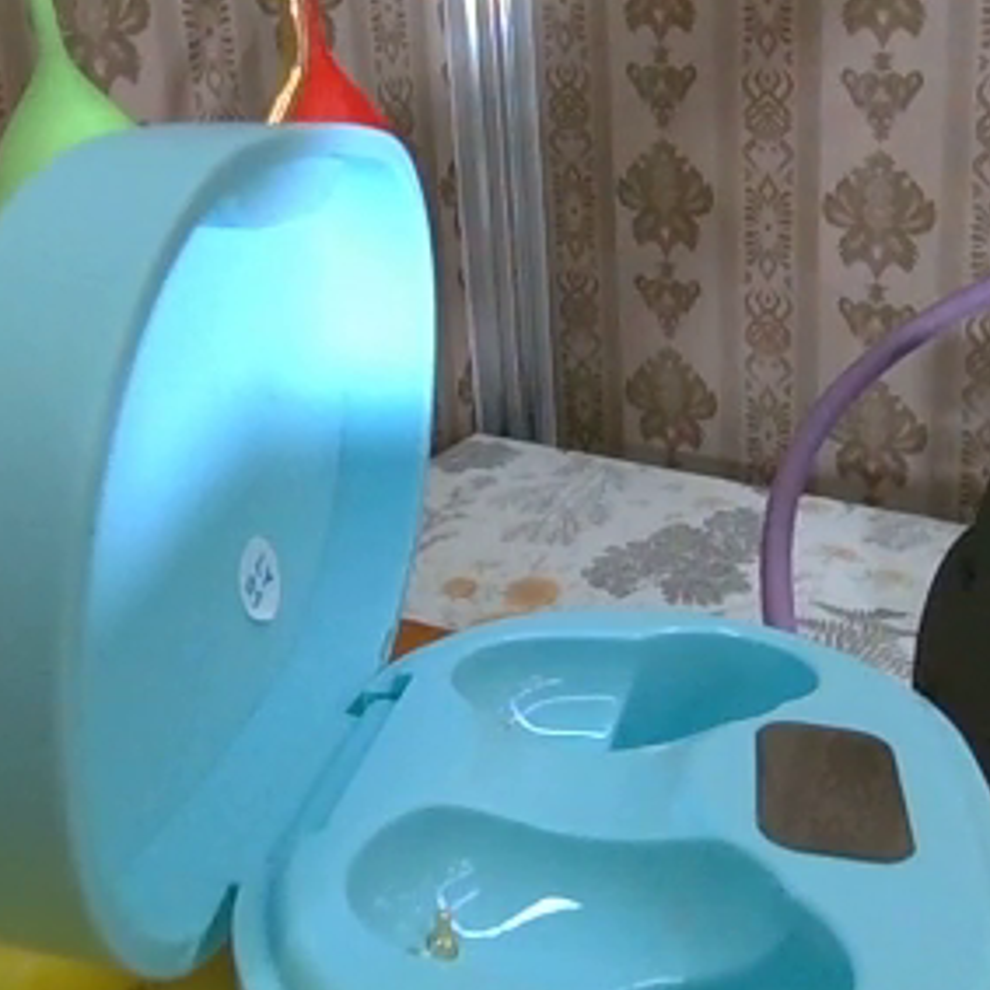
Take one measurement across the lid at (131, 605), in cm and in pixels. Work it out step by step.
True size ≈ 3.6 cm
Edge pixels: (56, 952), (235, 128)
Size in the image = √((235 − 56)² + (952 − 128)²) = 843 px
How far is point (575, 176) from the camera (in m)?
0.891
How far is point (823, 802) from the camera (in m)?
0.074
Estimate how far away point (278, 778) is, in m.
0.078
